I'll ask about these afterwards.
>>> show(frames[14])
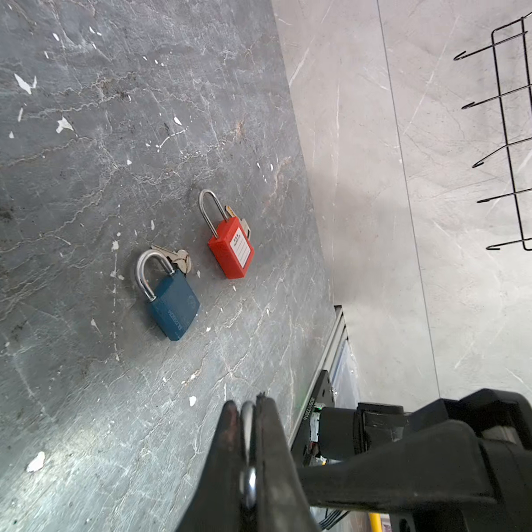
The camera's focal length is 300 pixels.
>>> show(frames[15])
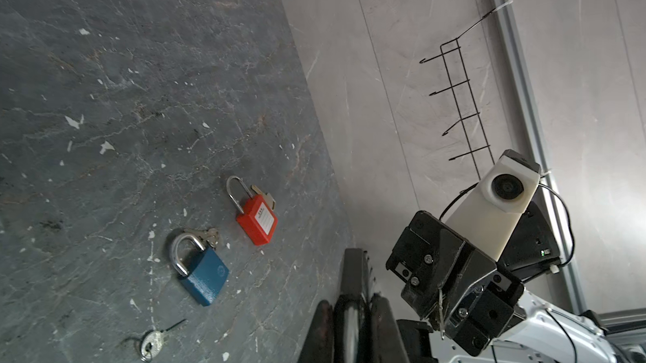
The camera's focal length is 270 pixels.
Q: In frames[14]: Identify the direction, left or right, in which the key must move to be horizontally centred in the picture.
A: right
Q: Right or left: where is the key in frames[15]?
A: left
